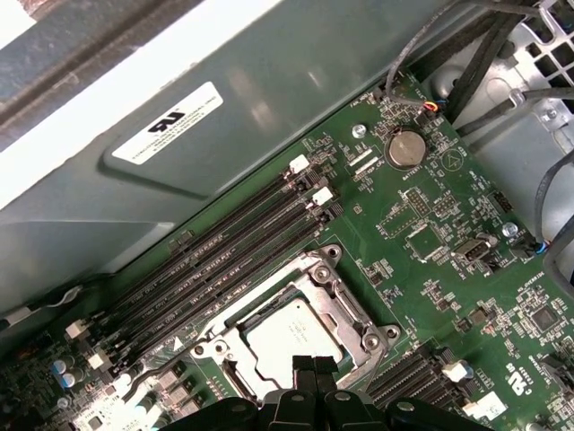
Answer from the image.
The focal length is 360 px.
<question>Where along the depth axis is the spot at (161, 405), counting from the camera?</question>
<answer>Approximately 201 mm.</answer>
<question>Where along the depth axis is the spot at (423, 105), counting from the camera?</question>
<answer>Approximately 194 mm.</answer>
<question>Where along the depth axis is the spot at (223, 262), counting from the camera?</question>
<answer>Approximately 200 mm.</answer>
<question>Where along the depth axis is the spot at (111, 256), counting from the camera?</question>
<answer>Approximately 188 mm.</answer>
